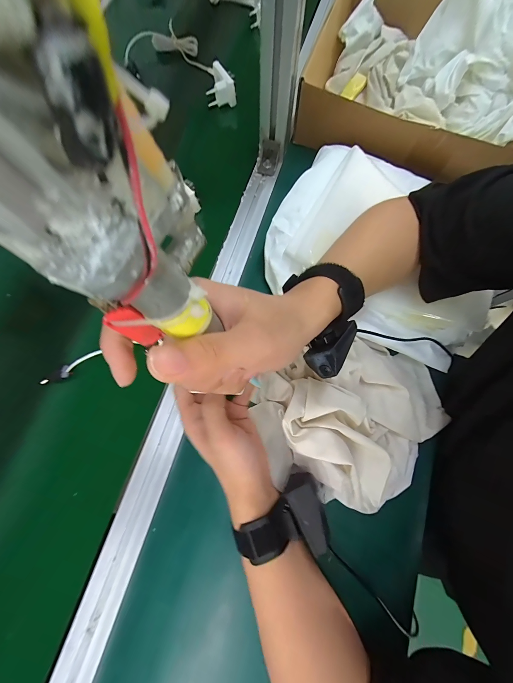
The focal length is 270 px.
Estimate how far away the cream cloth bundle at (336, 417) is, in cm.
30.3
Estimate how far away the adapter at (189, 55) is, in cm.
49.3
